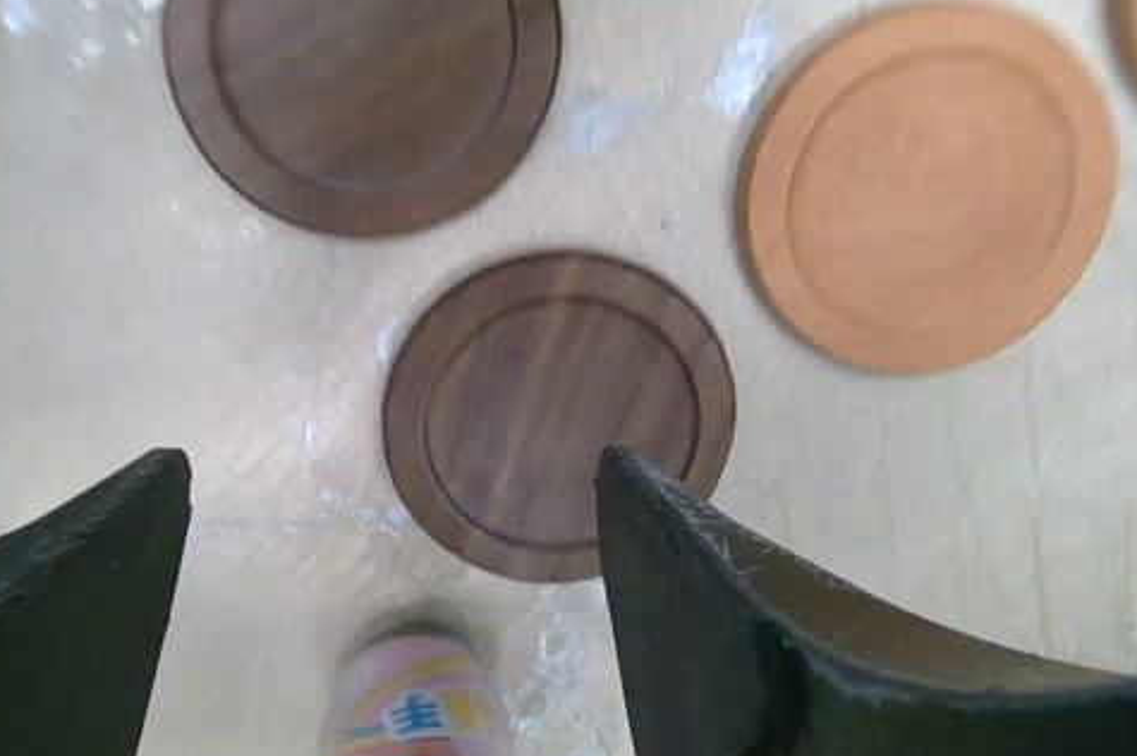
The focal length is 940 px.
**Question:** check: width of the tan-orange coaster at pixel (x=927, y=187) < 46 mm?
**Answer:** no

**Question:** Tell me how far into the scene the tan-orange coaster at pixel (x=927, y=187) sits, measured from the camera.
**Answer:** It's about 222 mm away.

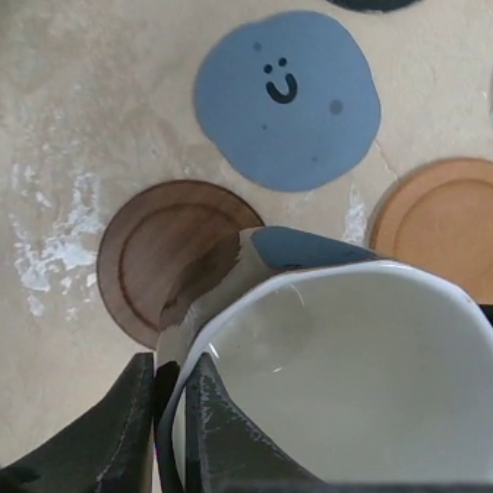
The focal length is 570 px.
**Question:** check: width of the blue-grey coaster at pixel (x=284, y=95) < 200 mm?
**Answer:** yes

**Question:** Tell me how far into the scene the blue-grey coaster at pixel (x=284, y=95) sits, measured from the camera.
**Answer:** It's about 274 mm away.

